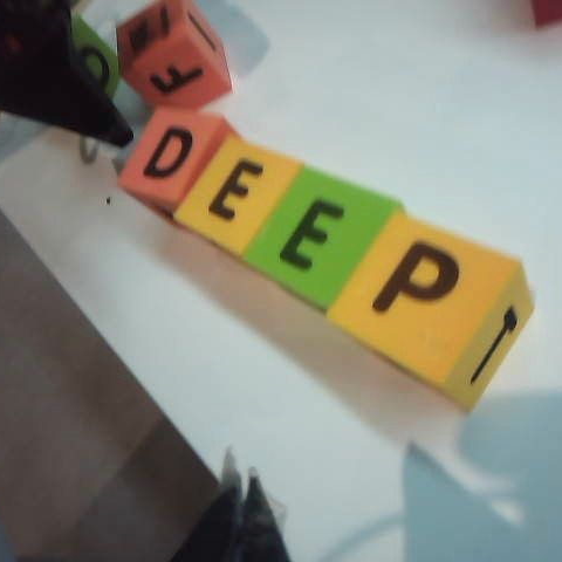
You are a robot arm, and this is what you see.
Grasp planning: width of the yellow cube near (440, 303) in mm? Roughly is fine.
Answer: 63
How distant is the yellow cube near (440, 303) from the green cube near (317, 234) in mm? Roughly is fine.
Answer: 59
